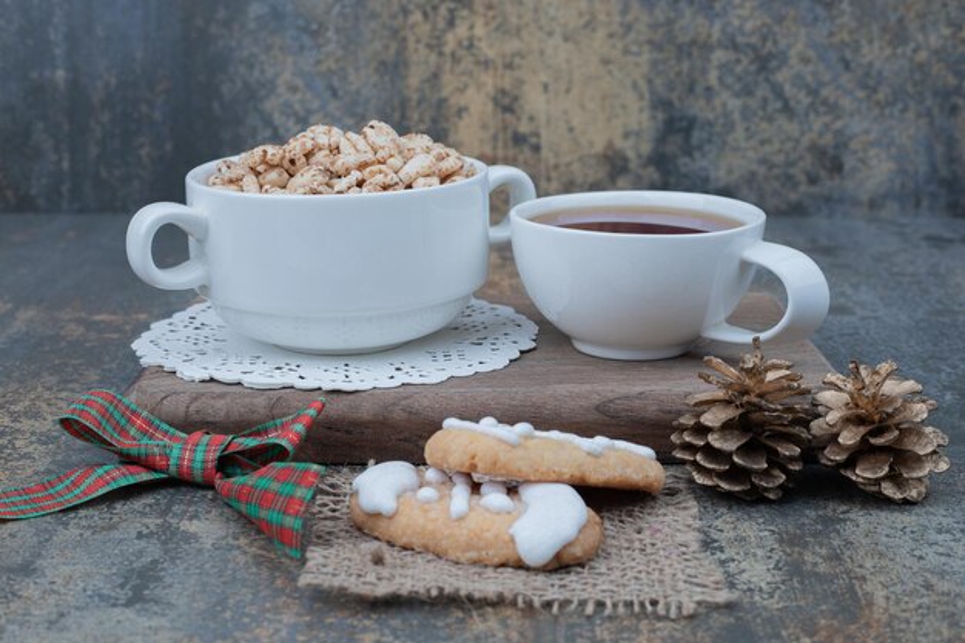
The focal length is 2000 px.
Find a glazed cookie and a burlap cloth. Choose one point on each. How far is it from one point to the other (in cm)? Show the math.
Glazed cookie: at (474, 518), depth ≈ 66.5 cm
Burlap cloth: at (605, 585), depth ≈ 64.9 cm
Gap in the image plane ≈ 4.7 cm
Depth gap = 66.5 − 64.9 = 1.6 cm
Straight-line distance = √(gap in the image plane² + depth gap²) = √(4.7² + 1.6²) = 5.0 cm
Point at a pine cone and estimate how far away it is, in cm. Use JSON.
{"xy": [746, 427], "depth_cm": 72.0}
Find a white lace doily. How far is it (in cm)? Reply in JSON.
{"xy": [301, 370], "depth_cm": 77.7}
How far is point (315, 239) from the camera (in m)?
0.761
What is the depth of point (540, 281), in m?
0.791
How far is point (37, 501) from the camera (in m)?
0.711
